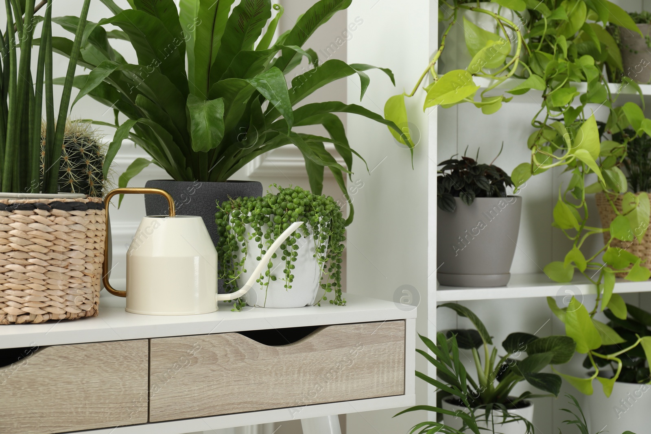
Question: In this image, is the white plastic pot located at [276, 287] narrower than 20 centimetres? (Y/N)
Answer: Y.

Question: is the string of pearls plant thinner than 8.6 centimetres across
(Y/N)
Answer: N.

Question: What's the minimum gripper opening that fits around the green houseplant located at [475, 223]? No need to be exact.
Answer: About 16 centimetres, judging by the image.

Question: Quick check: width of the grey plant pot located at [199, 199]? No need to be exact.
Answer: About 19 centimetres.

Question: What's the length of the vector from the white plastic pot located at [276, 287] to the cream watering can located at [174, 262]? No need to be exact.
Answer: Roughly 16 centimetres.

